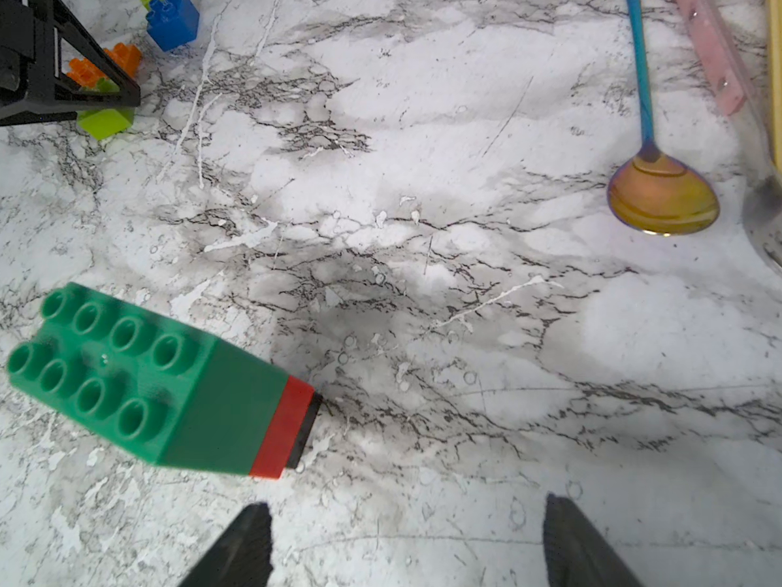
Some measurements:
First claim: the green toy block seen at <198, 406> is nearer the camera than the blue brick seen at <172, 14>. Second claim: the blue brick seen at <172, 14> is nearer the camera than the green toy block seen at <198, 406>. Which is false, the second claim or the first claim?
the second claim

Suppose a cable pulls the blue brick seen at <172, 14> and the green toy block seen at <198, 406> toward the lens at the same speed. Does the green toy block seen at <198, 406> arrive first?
yes

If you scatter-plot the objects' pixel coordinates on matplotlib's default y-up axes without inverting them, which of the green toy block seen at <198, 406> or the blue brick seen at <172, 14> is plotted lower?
the blue brick

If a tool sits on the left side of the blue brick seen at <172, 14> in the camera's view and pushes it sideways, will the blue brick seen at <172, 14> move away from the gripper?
no

